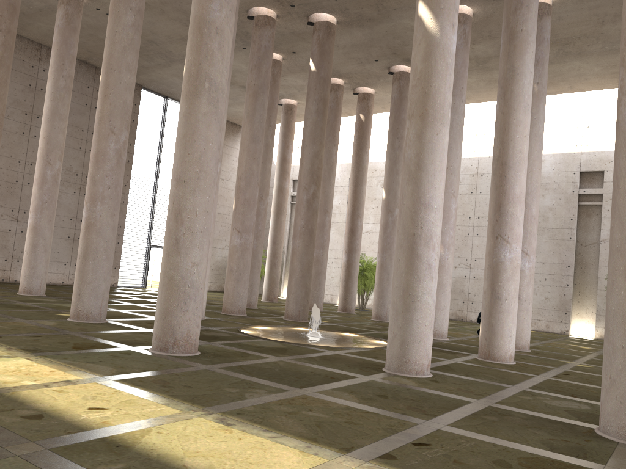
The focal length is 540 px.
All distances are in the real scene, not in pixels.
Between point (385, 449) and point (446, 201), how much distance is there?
41.0 ft

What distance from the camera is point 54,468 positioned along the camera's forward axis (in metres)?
3.94

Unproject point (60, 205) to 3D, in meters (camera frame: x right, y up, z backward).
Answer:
(-11.54, 1.33, -24.81)

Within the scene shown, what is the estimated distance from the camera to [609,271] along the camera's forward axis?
6.73m

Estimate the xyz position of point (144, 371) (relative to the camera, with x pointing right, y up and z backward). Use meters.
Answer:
(-2.37, -1.93, -7.62)

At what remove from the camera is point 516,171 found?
41.3ft

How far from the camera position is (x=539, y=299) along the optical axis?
24762 millimetres

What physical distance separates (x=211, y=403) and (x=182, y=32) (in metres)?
18.4

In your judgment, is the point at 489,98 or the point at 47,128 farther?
the point at 489,98

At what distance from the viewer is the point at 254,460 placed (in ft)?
14.8

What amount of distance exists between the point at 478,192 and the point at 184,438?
24.3 meters

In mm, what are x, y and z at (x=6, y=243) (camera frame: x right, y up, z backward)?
(-12958, -401, -22915)

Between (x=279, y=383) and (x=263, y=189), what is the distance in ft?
49.0

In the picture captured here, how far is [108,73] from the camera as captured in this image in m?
12.8

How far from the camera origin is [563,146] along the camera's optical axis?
81.8 ft

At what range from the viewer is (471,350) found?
14.2 m

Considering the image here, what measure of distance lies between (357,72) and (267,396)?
19225 mm

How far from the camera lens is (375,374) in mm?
9193

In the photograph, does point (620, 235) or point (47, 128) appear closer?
point (620, 235)

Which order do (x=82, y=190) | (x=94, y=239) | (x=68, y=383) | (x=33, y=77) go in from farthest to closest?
(x=82, y=190) > (x=33, y=77) > (x=94, y=239) > (x=68, y=383)

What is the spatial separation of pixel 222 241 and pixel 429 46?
25019 mm

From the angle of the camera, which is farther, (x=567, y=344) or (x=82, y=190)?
(x=82, y=190)

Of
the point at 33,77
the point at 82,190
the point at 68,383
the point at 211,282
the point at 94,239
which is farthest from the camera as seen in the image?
the point at 211,282
